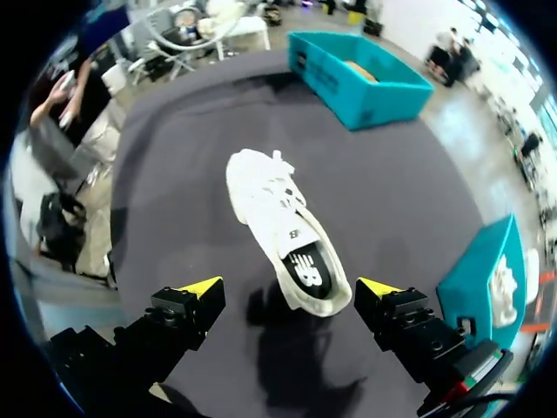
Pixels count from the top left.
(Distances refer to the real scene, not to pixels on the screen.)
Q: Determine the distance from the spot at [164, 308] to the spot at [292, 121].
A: 42.5 cm
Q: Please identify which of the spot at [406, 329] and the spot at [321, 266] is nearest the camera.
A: the spot at [406, 329]
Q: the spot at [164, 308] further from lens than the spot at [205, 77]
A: no
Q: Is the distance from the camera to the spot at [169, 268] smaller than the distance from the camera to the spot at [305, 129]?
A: yes
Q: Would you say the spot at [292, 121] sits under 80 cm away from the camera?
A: yes
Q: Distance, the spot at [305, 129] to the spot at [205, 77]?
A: 46.2 cm
